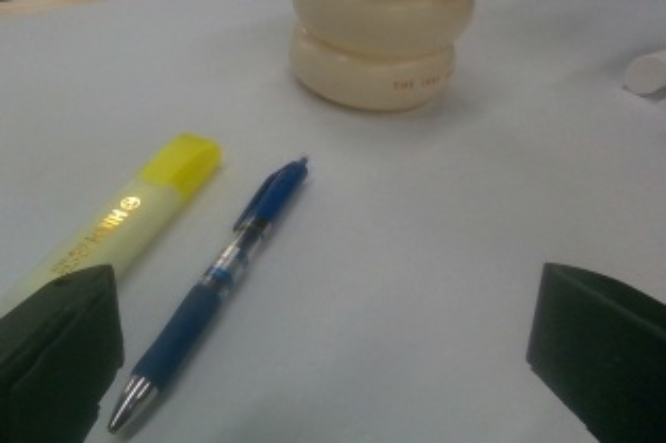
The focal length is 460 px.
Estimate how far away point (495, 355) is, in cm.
16.3
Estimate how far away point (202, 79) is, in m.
0.288
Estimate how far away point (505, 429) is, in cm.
14.5
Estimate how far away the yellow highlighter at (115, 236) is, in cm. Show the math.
Physical size ≈ 2.3 cm
Edge pixels: (95, 215), (134, 257)
Size in the image = √((134 - 95)² + (257 - 215)²) = 57 px
Depth = focal length × physical size / size in the image = 460 × 2.3 / 57 = 18.6 cm
